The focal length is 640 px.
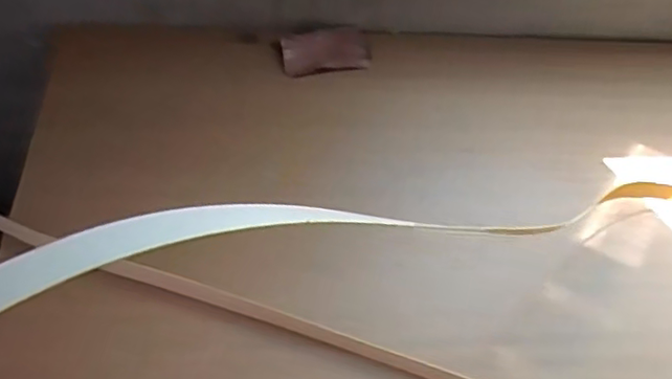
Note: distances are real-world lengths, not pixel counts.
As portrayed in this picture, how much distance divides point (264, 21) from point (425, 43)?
222 millimetres

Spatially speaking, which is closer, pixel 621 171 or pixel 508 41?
pixel 621 171

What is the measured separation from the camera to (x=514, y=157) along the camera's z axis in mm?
811

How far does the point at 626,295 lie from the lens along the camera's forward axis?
69.5cm

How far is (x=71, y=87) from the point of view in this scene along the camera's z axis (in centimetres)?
77.9

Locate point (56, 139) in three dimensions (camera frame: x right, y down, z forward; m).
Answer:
(-0.334, -0.059, 0.759)

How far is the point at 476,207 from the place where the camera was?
2.632ft

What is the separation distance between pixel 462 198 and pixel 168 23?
45.5cm

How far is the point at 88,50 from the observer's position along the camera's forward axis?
803mm

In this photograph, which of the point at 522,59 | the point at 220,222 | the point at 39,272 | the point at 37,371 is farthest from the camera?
the point at 522,59

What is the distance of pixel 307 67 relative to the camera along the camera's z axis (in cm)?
83.6

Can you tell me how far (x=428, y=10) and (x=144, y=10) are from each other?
0.378 m

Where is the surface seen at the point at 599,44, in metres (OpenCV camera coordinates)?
(0.387, -0.213, 0.937)

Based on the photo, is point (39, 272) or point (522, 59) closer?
point (39, 272)

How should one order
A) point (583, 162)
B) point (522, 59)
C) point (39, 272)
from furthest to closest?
point (522, 59) > point (583, 162) > point (39, 272)

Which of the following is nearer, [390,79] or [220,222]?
[220,222]

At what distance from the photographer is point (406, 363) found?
1.985 feet

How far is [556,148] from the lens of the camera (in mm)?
811

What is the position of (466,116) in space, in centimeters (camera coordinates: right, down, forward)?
(17.2, -9.6, 84.1)

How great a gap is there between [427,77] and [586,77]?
9.78 inches

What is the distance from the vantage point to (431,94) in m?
0.851

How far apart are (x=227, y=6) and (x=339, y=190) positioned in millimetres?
283

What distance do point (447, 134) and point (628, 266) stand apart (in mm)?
271
